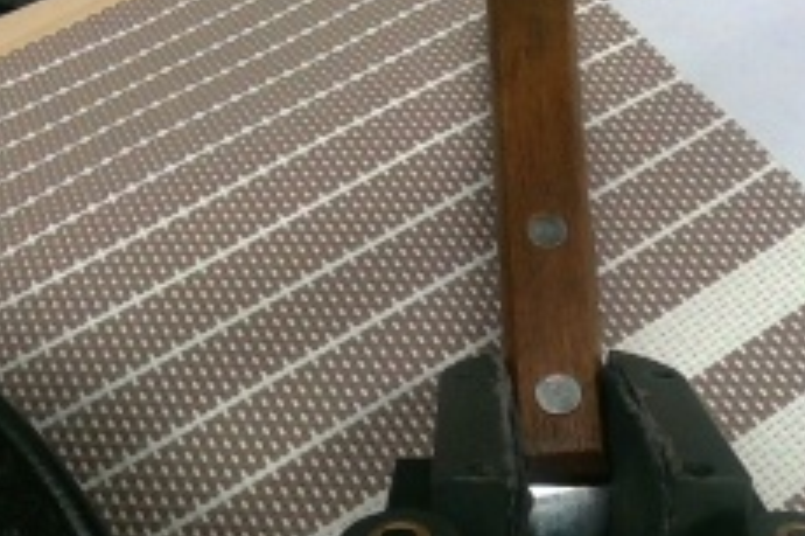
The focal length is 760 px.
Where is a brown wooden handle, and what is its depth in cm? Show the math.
Position in the image: (547, 268)
Endpoints: (503, 234), (590, 227)
Size in pixels = √((590 - 503)² + (234 - 227)²) = 87 px
Actual size ≈ 1.1 cm
Distance from the camera = focal length · actual size / size in pixels = 760 · 1.1 / 87 = 9.6 cm
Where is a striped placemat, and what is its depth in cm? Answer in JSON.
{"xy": [166, 211], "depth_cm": 13.4}
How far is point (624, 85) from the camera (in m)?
0.141
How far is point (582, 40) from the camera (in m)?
0.146
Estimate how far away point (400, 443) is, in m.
0.115
